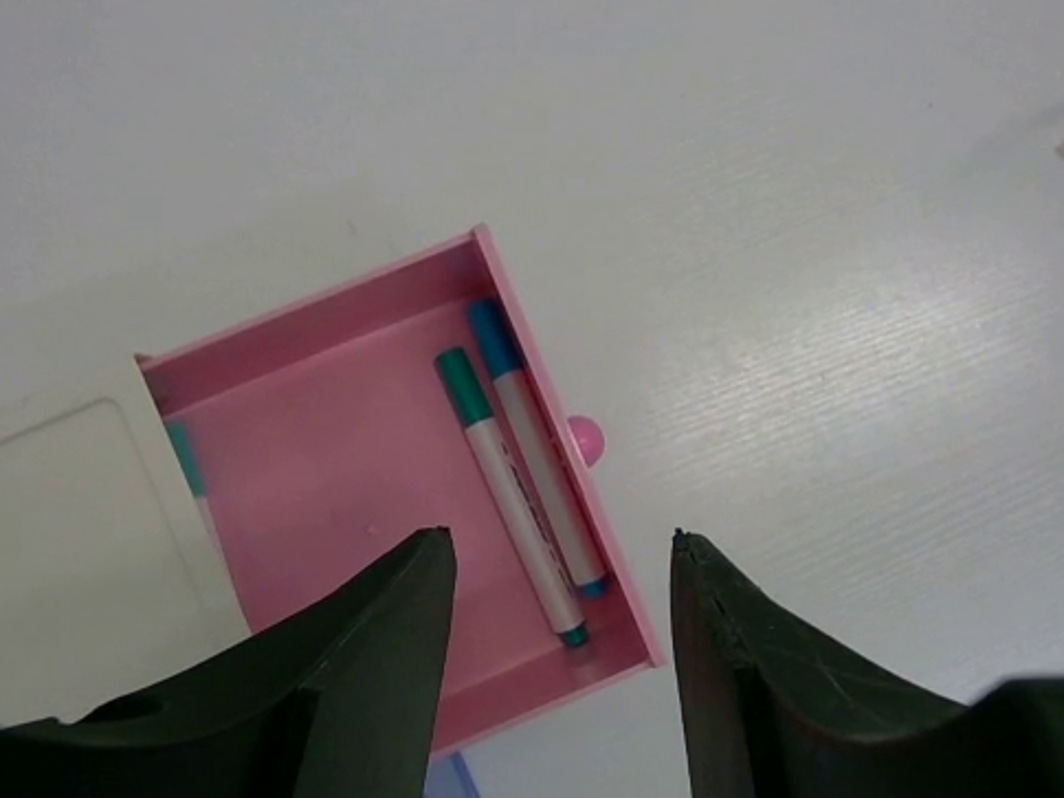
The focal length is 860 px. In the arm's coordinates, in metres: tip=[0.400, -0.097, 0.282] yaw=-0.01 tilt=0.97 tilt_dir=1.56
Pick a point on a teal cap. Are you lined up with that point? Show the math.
Teal cap: at (456, 370)
Spot straight below the gripper: (572, 539)
Gap right in the picture ≈ -0.044 m
Gap up in the picture ≈ 0.065 m
Picture right, in the arm's axes = (cos(yaw), sin(yaw)) = (cos(-0.01), sin(-0.01)) = (1.000, -0.010)
Picture up, in the arm's axes = (-sin(yaw), cos(yaw)) = (0.010, 1.000)
Move = gap right * picture right + gap up * picture up = -0.044 * (1.000, -0.010) + 0.065 * (0.010, 1.000) = (-0.043, 0.065) m
New position = tip + move = (0.400, -0.097) + (-0.043, 0.065) = (0.357, -0.032) m
Length of the move = sqrt((-0.043)^2 + 0.065^2) = 0.078 m
Lined up (within 0.02 m)? 0.078 >= 0.02, so no
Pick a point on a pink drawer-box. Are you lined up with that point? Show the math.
Pink drawer-box: at (328, 442)
Spot straight below the gripper: (572, 539)
Gap right in the picture ≈ -0.093 m
Gap up in the picture ≈ 0.038 m
Picture right, in the arm's axes = (cos(yaw), sin(yaw)) = (cos(-0.01), sin(-0.01)) = (1.000, -0.010)
Picture up, in the arm's axes = (-sin(yaw), cos(yaw)) = (0.010, 1.000)
Move = gap right * picture right + gap up * picture up = -0.093 * (1.000, -0.010) + 0.038 * (0.010, 1.000) = (-0.093, 0.039) m
New position = tip + move = (0.400, -0.097) + (-0.093, 0.039) = (0.307, -0.058) m
Length of the move = sqrt((-0.093)^2 + 0.039^2) = 0.101 m
Lined up (within 0.02 m)? 0.101 >= 0.02, so no
